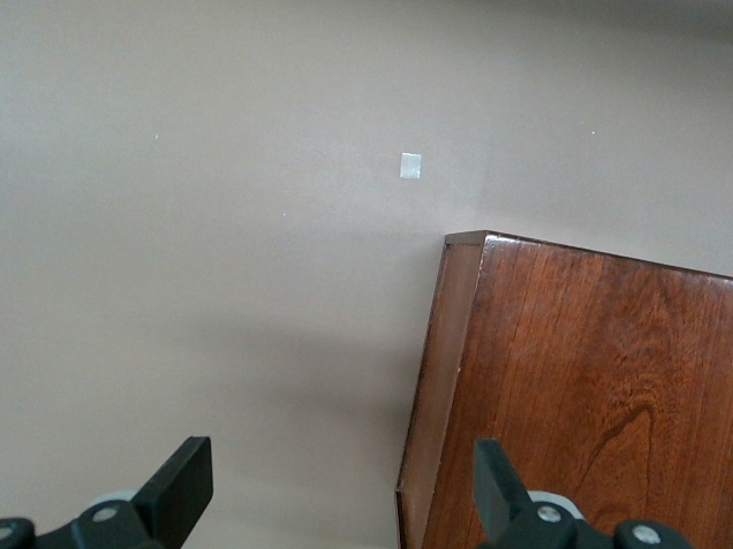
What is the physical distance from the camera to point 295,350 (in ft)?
1.853

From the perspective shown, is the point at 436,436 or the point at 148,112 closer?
the point at 436,436

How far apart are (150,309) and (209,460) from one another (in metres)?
0.465

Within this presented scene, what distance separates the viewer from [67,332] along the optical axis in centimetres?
56.5

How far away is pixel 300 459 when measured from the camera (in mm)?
574

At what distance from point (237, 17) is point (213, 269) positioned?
306 millimetres

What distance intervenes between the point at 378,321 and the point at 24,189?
1.538ft

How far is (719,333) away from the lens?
0.353 m

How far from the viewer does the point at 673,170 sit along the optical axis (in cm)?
55.0

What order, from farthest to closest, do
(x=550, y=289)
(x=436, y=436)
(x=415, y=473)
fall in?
(x=415, y=473)
(x=436, y=436)
(x=550, y=289)

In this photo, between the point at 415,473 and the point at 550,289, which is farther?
the point at 415,473

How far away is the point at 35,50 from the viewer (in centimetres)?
54.3

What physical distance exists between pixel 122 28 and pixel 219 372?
436mm

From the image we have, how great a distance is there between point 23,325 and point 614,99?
0.792m

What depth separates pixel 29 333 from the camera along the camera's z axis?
1.857 feet

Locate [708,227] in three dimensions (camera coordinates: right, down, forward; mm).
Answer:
(431, -60, 555)

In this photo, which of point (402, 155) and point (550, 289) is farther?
point (402, 155)

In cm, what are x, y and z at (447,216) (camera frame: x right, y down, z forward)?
(10.1, -7.1, 55.5)

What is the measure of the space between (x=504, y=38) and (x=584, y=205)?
22.7 cm

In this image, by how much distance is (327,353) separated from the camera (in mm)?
565

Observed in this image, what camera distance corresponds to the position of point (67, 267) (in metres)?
0.560

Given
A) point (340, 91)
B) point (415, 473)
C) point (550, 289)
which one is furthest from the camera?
point (340, 91)

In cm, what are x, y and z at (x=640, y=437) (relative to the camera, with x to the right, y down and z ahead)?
(22.4, 13.4, 35.9)
